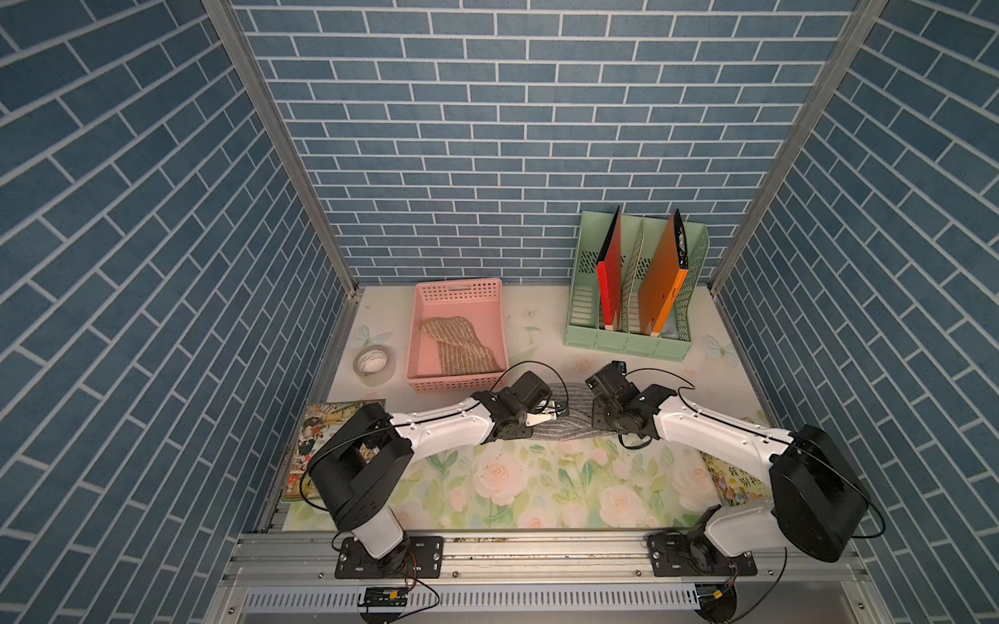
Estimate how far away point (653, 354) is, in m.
1.043
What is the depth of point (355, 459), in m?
0.486
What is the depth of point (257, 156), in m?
0.832
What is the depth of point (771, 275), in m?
1.009
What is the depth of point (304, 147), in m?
0.925
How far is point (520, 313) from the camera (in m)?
1.169
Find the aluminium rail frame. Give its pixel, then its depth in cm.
(492, 577), 74.5 cm
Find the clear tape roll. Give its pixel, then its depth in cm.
(374, 363), 103.7 cm
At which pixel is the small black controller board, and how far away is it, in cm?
(372, 595), 72.6 cm
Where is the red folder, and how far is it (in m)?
(611, 268), 0.889 m
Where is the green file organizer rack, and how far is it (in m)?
(584, 328), 1.028 m
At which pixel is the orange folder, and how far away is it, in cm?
(664, 278), 84.8 cm
